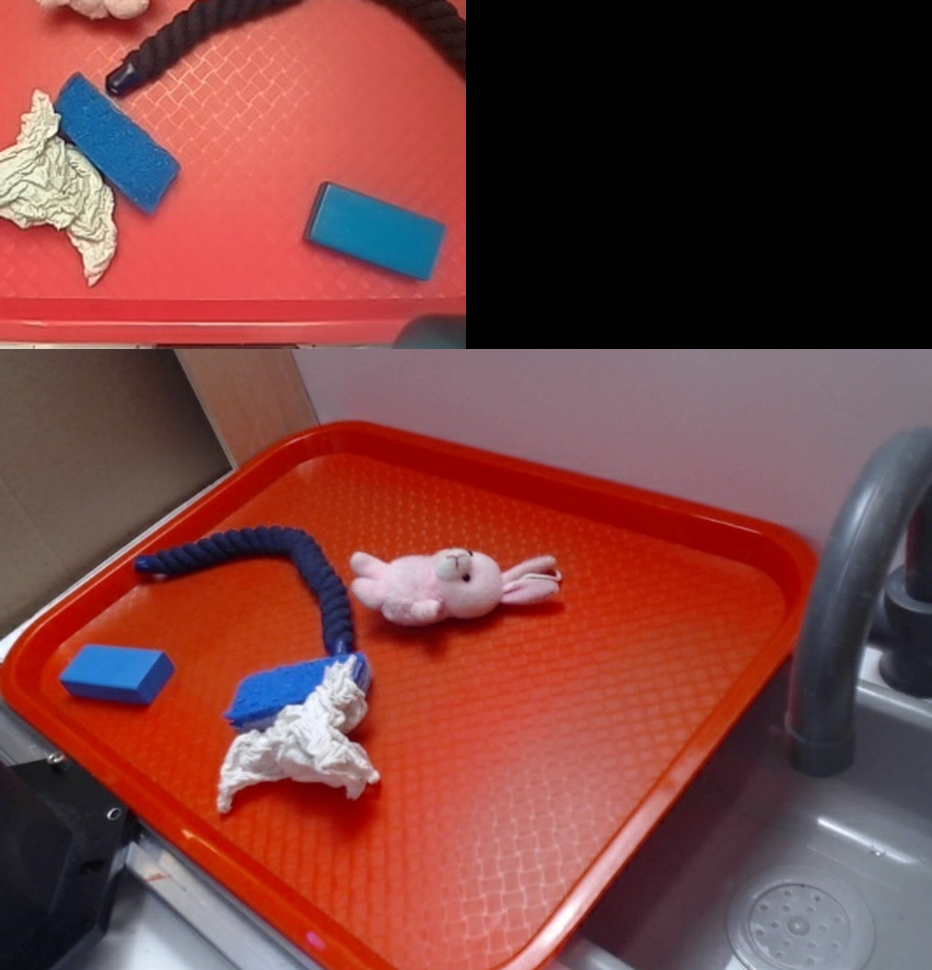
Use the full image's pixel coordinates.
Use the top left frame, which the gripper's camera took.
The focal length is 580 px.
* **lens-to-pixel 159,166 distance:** 27.9 cm
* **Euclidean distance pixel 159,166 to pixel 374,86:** 11.9 cm
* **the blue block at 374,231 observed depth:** 29.2 cm
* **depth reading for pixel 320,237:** 28.9 cm
